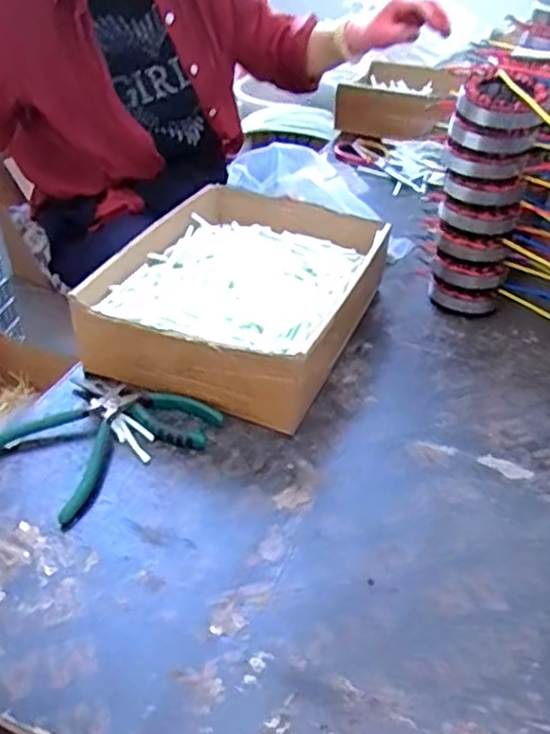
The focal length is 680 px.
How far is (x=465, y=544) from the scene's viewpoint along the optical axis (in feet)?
1.75

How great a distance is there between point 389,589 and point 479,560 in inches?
3.00

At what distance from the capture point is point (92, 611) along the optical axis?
0.48 meters

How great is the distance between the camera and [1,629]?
0.47 meters

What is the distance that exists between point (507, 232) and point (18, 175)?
820mm

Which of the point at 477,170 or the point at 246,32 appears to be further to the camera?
the point at 246,32

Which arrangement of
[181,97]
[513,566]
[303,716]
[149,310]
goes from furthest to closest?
[181,97]
[149,310]
[513,566]
[303,716]

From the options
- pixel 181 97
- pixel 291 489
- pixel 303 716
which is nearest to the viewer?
pixel 303 716

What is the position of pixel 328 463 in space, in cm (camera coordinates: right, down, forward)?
(4.7, 8.5, 60.6)

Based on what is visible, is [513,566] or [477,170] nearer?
[513,566]

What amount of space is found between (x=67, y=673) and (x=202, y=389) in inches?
10.94

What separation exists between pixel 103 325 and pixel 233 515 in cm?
23.0

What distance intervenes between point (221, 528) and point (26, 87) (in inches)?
32.15

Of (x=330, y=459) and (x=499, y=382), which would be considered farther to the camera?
(x=499, y=382)

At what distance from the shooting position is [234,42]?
1.12m

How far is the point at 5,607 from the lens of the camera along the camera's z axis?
18.90 inches

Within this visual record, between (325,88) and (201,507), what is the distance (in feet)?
4.14

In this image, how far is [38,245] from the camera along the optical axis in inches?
46.11

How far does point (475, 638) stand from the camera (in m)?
0.47

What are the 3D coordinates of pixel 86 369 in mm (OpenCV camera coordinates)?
(-192, 2, 689)

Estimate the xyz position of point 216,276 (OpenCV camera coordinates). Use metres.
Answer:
(-0.062, -0.096, 0.721)

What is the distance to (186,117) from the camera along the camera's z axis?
1104 mm

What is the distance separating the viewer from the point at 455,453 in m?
0.62
